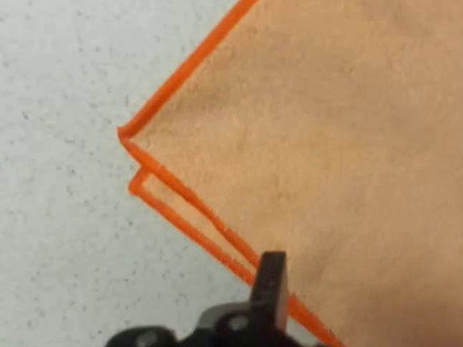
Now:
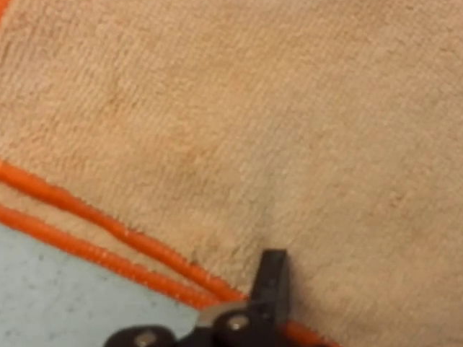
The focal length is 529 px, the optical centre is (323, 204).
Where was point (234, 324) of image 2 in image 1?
on the gripper
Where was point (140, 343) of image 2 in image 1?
on the gripper
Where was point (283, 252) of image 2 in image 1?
on the gripper
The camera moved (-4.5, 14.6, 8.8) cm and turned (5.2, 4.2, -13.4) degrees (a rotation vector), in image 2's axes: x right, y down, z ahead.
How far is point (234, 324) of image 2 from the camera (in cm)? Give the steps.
In image 1: it moves with the camera, so can't triangulate
Estimated depth ≈ 11.4 cm
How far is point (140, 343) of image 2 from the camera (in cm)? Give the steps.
In image 1: it moves with the camera, so can't triangulate
Estimated depth ≈ 10.6 cm
